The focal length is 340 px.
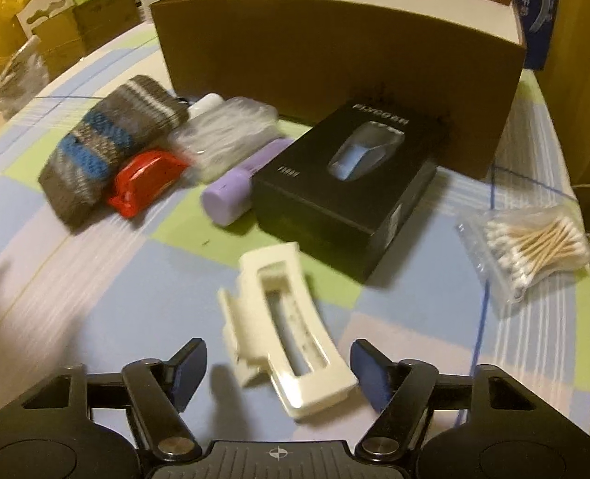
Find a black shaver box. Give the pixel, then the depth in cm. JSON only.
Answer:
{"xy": [349, 186], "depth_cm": 18.8}

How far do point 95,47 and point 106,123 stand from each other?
3.863ft

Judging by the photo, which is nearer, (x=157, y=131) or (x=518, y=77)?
(x=518, y=77)

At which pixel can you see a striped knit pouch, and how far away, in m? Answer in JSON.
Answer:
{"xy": [110, 136], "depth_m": 0.243}

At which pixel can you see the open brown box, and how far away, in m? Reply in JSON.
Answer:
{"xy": [338, 43], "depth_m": 0.230}

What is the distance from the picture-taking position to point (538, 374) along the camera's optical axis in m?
0.15

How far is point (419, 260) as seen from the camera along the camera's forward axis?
20.8cm

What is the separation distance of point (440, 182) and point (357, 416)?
7.28 inches

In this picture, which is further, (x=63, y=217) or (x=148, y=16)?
(x=148, y=16)

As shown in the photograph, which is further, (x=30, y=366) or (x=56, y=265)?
(x=56, y=265)

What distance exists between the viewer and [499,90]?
0.19m

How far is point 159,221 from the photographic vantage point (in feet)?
0.80

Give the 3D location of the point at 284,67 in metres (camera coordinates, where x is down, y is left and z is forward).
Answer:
(-0.147, 0.008, 0.271)

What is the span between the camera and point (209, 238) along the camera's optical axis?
22.9 cm

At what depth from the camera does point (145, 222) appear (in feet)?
0.80

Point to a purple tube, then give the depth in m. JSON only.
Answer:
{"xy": [239, 186], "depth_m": 0.221}

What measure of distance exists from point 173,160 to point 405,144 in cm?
16.9

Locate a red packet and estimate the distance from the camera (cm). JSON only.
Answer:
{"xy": [144, 180], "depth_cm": 24.1}

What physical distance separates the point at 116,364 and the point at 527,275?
0.25m

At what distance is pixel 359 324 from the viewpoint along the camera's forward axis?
0.603ft

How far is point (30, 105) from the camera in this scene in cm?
45.7

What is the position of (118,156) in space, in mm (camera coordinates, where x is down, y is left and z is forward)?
(-66, 135, 241)
